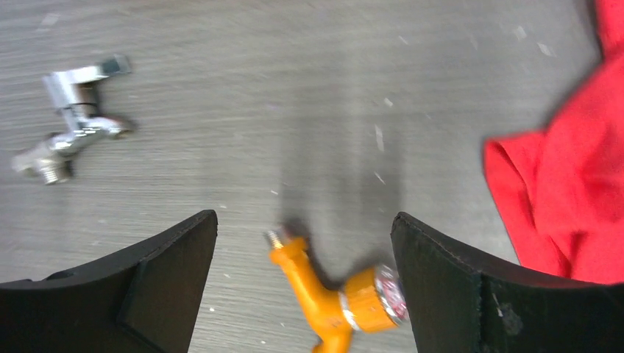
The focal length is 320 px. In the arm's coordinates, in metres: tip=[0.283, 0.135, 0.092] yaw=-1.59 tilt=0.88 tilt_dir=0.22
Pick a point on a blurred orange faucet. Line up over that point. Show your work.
Blurred orange faucet: pixel (331, 293)
Where the gripper would land: (334, 203)
Gap right in the picture ≈ 0.001 m
Gap up in the picture ≈ -0.059 m
Picture right, in the arm's axes = (cos(yaw), sin(yaw)) = (cos(-1.59), sin(-1.59)) = (-0.019, -1.000)
Picture up, in the arm's axes = (-sin(yaw), cos(yaw)) = (1.000, -0.019)
Move = gap right · picture right + gap up · picture up = 0.001 · (-0.019, -1.000) + (-0.059) · (1.000, -0.019) = (-0.059, 0.000) m
Goal = tip + move = (0.283, 0.135) + (-0.059, 0.000) = (0.224, 0.135) m
Distance to move = √((-0.059)² + 0.000²) = 0.059 m
Lined up to begin with (within 0.02 m)? 0.059 ≥ 0.02, so no
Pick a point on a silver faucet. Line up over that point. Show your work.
Silver faucet: pixel (73, 125)
Where the gripper would land: (334, 203)
Gap right in the picture ≈ -0.213 m
Gap up in the picture ≈ 0.060 m
Picture right, in the arm's axes = (cos(yaw), sin(yaw)) = (cos(-1.59), sin(-1.59)) = (-0.019, -1.000)
Picture up, in the arm's axes = (-sin(yaw), cos(yaw)) = (1.000, -0.019)
Move = gap right · picture right + gap up · picture up = -0.213 · (-0.019, -1.000) + 0.060 · (1.000, -0.019) = (0.064, 0.212) m
Goal = tip + move = (0.283, 0.135) + (0.064, 0.212) = (0.347, 0.347) m
Distance to move = √(0.064² + 0.212²) = 0.221 m
Lined up to begin with (within 0.02 m)? 0.221 ≥ 0.02, so no
